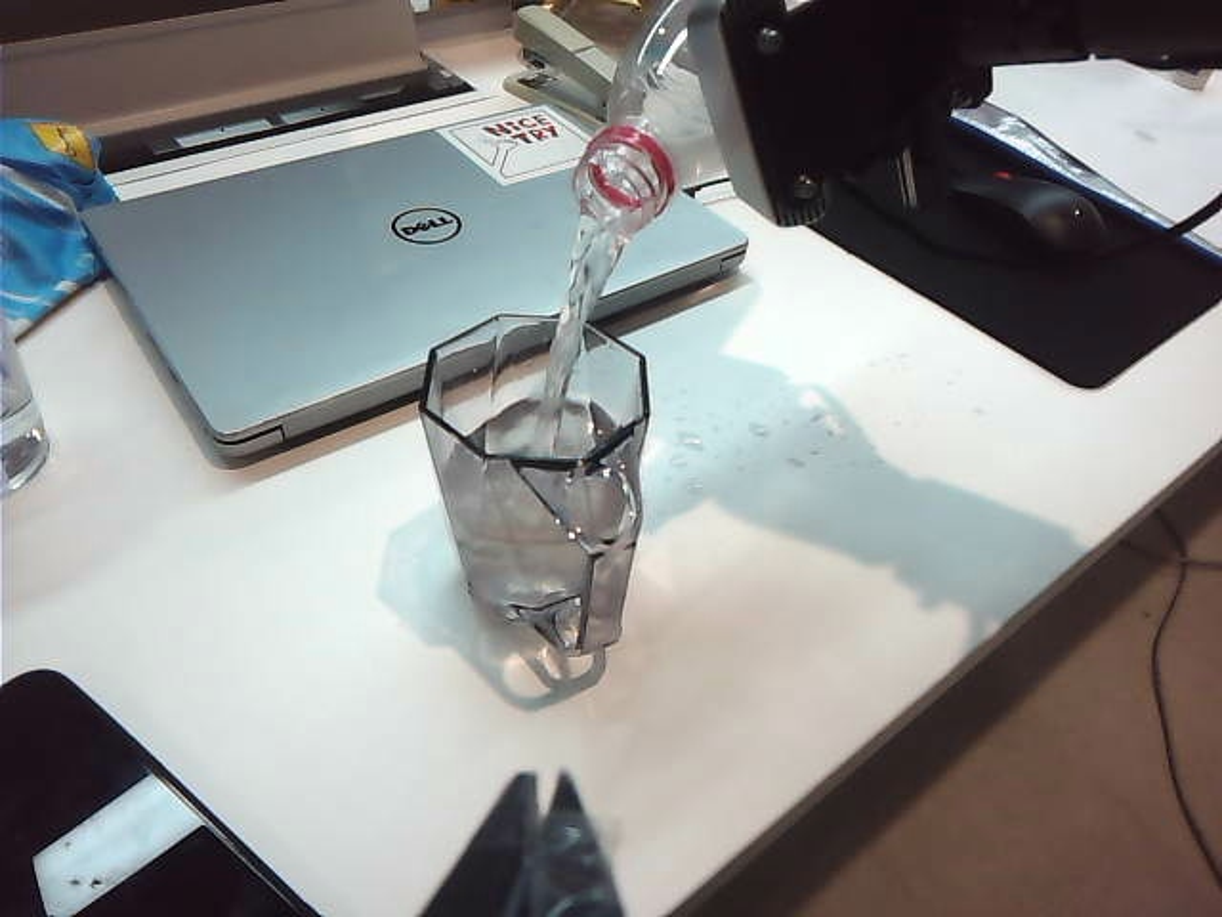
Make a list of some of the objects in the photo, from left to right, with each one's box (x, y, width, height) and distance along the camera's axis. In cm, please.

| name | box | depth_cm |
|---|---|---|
| clear drinking glass | [0, 319, 50, 176] | 36.9 |
| blue plastic bag | [0, 118, 115, 216] | 49.2 |
| black tablet | [0, 671, 315, 246] | 27.1 |
| silver Dell laptop | [86, 107, 661, 353] | 44.6 |
| clear drinking glass | [422, 315, 227, 340] | 27.8 |
| stapler | [504, 6, 113, 122] | 65.5 |
| black mouse pad | [815, 122, 407, 266] | 52.3 |
| black computer mouse | [953, 172, 154, 82] | 56.0 |

